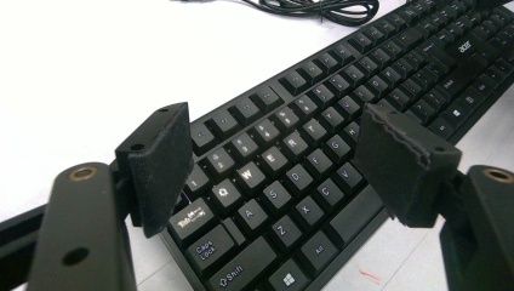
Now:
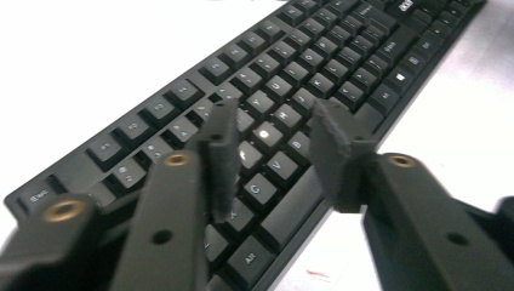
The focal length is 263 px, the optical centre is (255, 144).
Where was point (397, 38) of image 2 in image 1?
[454, 76]
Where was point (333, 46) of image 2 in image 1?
[398, 76]
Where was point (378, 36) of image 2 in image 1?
[438, 73]
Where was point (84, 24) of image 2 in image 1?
[175, 24]
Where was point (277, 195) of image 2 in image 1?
[343, 200]
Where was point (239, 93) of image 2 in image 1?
[315, 106]
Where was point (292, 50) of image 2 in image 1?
[361, 74]
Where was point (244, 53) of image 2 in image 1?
[319, 71]
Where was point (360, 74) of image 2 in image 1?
[420, 105]
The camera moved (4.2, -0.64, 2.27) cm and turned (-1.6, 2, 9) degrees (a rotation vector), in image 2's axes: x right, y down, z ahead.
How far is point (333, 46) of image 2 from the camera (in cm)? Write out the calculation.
In image 1: (398, 76)
Lens distortion: small
With the camera's turn undone = (398, 76) rotated by (1.6, -2, -9) degrees = (375, 49)
Shift in x = 375 − 333 = 42 px
Pixels from centre = 375 − 255 = 120 px
Depth = (focal length × move right − pixels from centre × move ahead) ÷ shift = (263 × 4.2 − 120 × 2.27) ÷ 42 = (1104.6 − 272.4) ÷ 42 = 832.2 ÷ 42 = 19.8 cm
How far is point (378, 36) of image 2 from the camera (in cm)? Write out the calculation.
In image 1: (438, 73)
Lens distortion: small
With the camera's turn undone = (438, 73) rotated by (1.6, -2, -9) degrees = (413, 40)
Shift in x = 413 − 378 = 35 px
Pixels from centre = 413 − 255 = 158 px
Depth = (focal length × move right − pixels from centre × move ahead) ÷ shift = (263 × 4.2 − 158 × 2.27) ÷ 35 = (1104.6 − 358.66) ÷ 35 = 745.94 ÷ 35 = 21.3 cm
